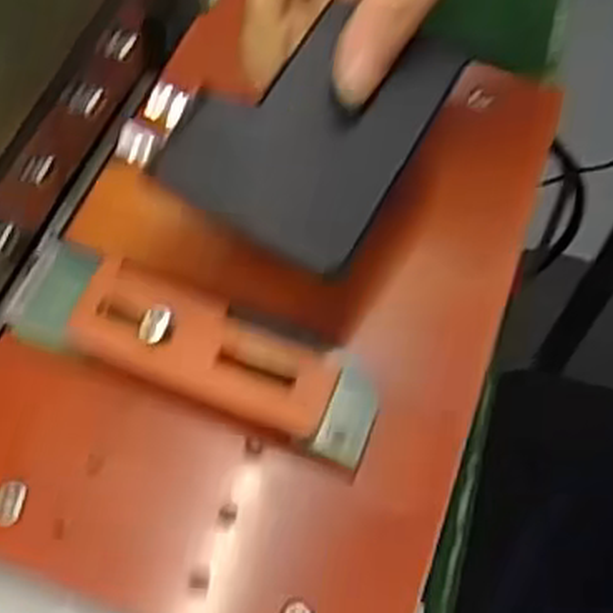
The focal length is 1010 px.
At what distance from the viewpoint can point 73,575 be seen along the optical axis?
0.275 metres

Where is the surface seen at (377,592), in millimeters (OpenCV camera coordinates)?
(19, 78, 282)

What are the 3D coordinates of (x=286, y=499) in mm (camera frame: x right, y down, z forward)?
(-6, 54, 289)

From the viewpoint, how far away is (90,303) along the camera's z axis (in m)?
0.296

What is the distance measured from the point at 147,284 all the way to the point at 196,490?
0.062 metres

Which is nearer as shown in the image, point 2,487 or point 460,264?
point 2,487

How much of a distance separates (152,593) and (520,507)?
1.029 feet

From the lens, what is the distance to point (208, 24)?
1.203 ft

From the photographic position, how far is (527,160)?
364mm

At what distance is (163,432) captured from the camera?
294 mm

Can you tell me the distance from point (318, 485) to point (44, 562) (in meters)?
0.079

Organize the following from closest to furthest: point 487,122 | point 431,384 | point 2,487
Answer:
1. point 2,487
2. point 431,384
3. point 487,122

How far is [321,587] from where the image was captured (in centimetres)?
28.1

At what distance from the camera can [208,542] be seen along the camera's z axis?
0.282m

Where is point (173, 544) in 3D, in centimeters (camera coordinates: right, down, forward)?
(-3.7, 6.6, 28.1)

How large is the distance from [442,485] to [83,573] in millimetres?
104

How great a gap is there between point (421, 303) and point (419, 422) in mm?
43

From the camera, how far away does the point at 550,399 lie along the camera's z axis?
0.576 meters

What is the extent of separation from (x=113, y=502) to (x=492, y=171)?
0.175m

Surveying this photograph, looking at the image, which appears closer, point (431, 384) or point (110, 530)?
point (110, 530)

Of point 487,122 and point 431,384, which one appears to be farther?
point 487,122

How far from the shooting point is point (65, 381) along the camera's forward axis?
0.962 feet

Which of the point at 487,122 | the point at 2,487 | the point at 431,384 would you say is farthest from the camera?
the point at 487,122
